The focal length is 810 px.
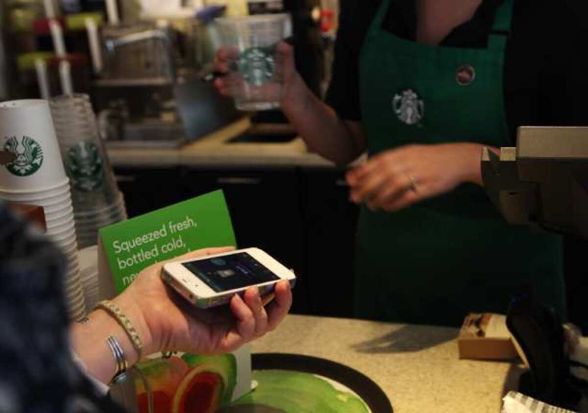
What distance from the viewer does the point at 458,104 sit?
1.56m

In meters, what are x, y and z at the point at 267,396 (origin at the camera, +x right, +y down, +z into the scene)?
(-0.04, 0.27, 1.18)

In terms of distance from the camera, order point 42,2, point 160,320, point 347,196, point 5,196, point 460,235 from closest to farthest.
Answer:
1. point 160,320
2. point 5,196
3. point 460,235
4. point 347,196
5. point 42,2

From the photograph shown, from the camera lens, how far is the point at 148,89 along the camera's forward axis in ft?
9.39

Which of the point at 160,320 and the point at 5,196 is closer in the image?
the point at 160,320

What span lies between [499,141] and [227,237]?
64 cm

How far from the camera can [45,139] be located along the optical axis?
1137 millimetres

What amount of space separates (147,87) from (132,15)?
0.61m

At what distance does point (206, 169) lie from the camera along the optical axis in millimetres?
2729

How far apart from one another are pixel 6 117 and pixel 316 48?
1.68 metres

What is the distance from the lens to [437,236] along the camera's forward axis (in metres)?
1.61

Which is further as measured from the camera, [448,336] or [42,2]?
[42,2]

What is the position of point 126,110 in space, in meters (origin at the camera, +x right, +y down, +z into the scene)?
(-0.60, -0.35, 2.93)

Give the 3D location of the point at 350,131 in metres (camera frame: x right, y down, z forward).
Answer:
(0.12, -0.17, 1.80)

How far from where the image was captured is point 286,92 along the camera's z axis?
1.71 meters

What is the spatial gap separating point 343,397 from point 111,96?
6.62 ft

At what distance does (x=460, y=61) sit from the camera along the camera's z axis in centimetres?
154

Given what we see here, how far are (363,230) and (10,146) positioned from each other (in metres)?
0.85

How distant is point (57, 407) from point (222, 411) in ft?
2.58

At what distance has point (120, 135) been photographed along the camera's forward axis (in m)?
2.94

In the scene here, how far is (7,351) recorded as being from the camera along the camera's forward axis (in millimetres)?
368

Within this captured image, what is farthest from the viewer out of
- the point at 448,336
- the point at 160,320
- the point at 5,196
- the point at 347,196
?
the point at 347,196

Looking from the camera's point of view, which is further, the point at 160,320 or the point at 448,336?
the point at 448,336
